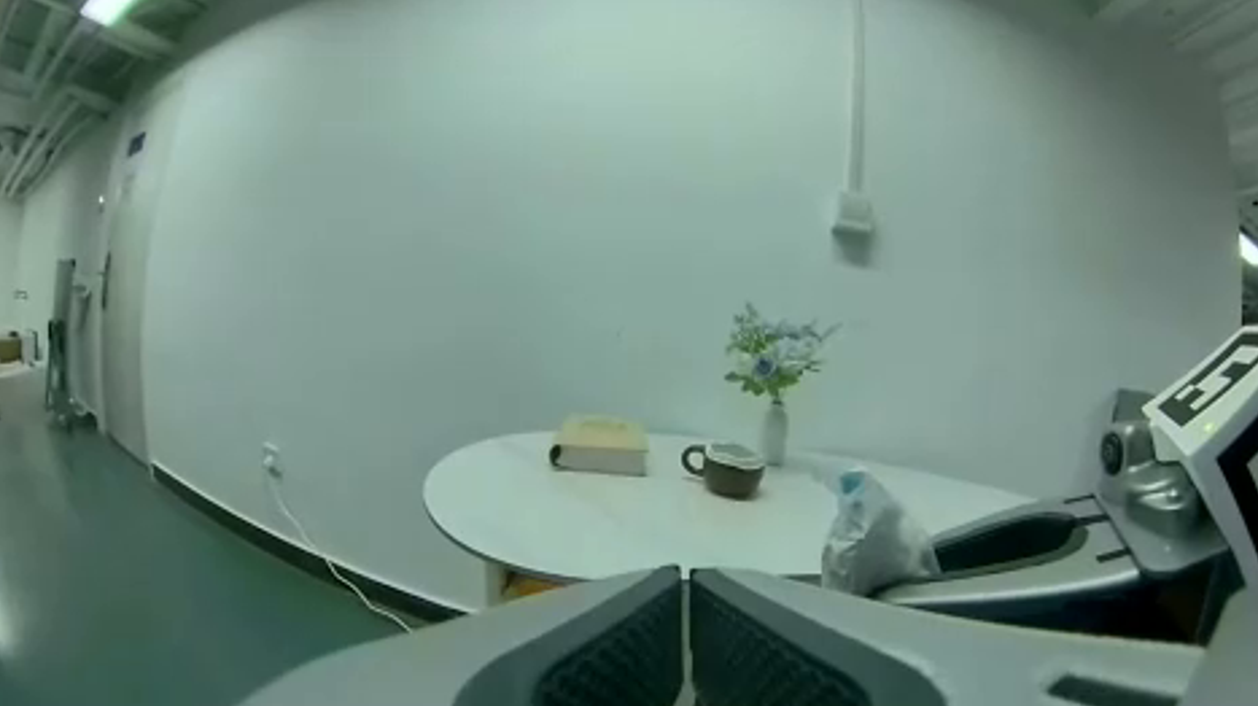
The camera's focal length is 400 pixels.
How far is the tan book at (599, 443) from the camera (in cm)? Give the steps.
Actual span ~ 14.7 cm
Edges: (556, 441), (645, 447)
Span in the image = sqrt((645 - 556)**2 + (447 - 441)**2) = 89 px
Distance = focal length * actual span / span in the image = 400 * 14.7 / 89 = 66.1 cm
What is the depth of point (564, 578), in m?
0.368
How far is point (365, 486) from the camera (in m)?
1.024
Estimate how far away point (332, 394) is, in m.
1.004
